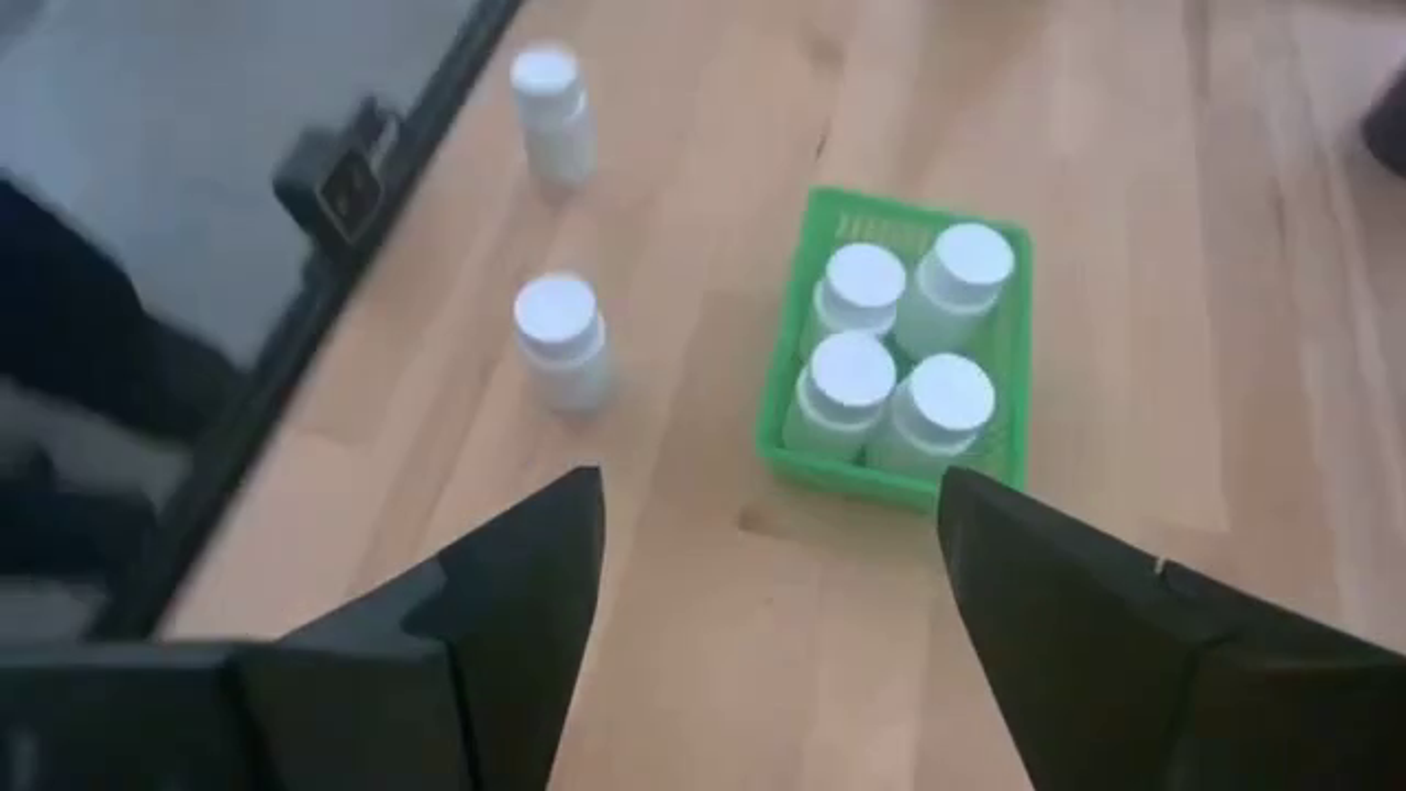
Operator: Tell which is farther away: the basket or the bottle @ (846,381).
Robot: the basket
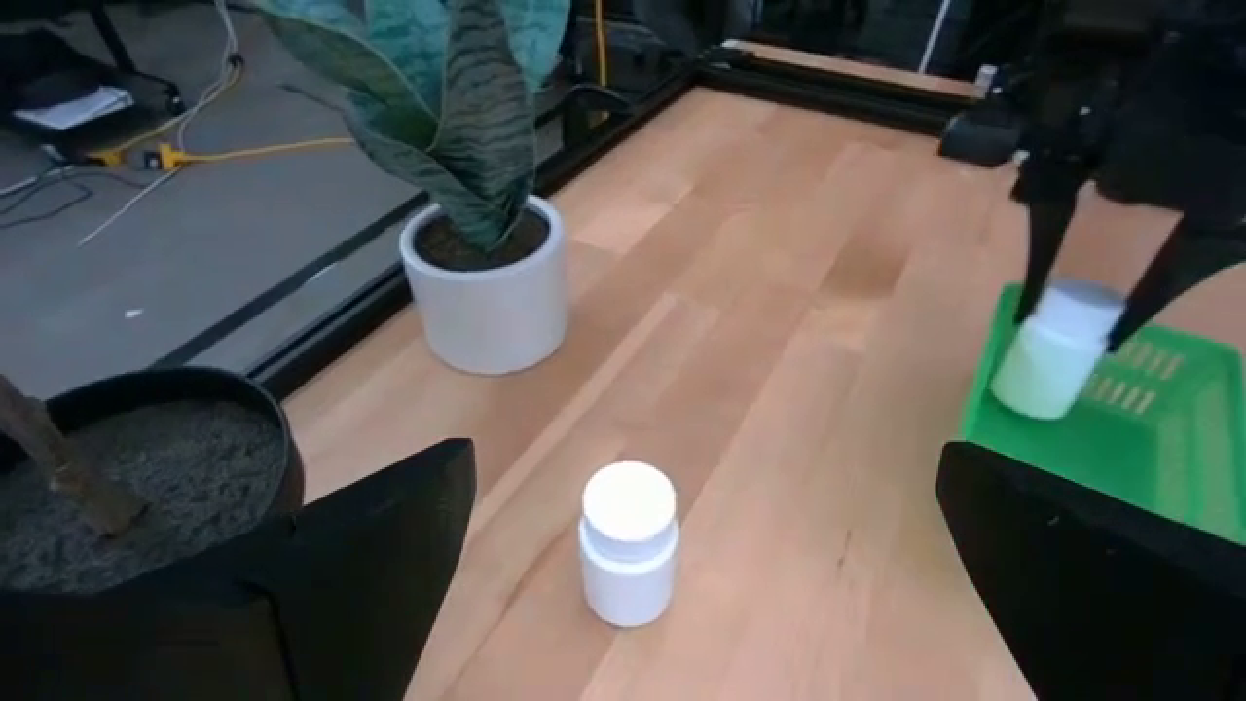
Operator: Tell which is farther away: the bottle @ (629,526) or the green basket.
Robot: the green basket
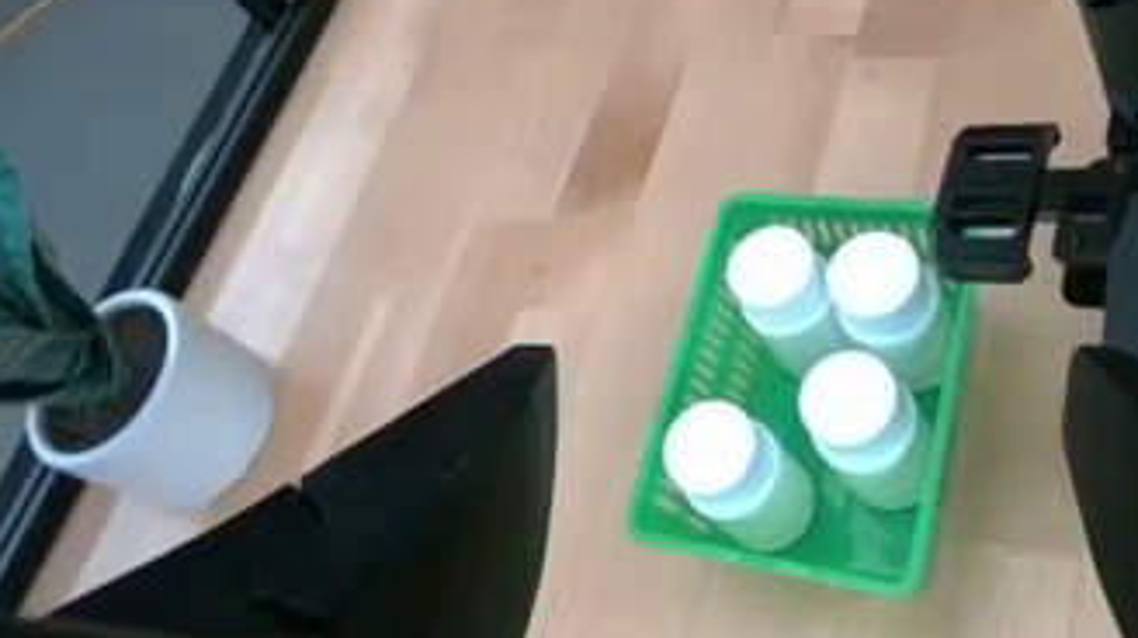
Operator: Tell which is farther away: the bottle @ (744,483) or the green basket.
Robot: the green basket
